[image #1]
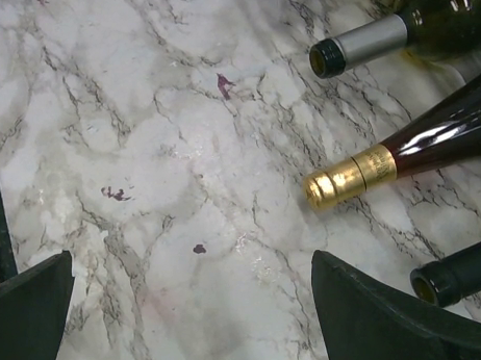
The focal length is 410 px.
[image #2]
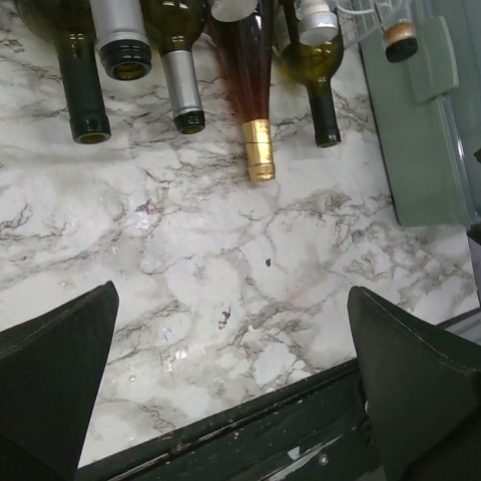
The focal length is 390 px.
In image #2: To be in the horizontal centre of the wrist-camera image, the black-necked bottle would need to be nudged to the right.
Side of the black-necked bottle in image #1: right.
